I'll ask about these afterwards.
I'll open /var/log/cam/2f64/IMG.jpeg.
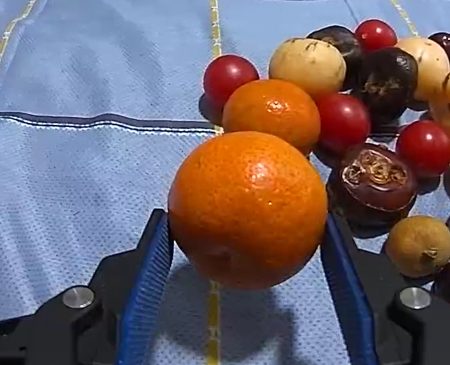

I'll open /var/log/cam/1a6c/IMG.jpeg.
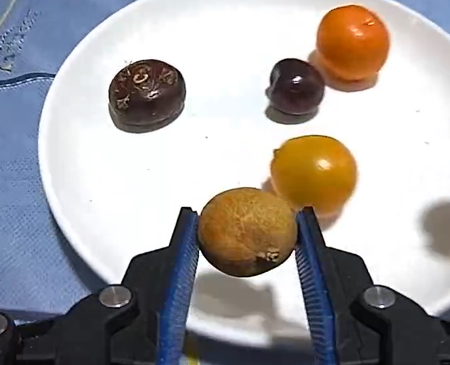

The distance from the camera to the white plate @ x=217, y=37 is 26.1 cm.
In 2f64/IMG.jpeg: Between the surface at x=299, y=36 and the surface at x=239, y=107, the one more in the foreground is the surface at x=239, y=107.
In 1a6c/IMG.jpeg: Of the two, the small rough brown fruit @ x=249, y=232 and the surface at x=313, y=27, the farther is the surface at x=313, y=27.
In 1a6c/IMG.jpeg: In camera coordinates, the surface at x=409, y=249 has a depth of 17.6 cm.
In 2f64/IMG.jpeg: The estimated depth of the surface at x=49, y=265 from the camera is 16.2 cm.
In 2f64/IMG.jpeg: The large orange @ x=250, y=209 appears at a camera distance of 10.0 cm.
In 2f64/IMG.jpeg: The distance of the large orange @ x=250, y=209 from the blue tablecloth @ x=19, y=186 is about 13.8 cm.
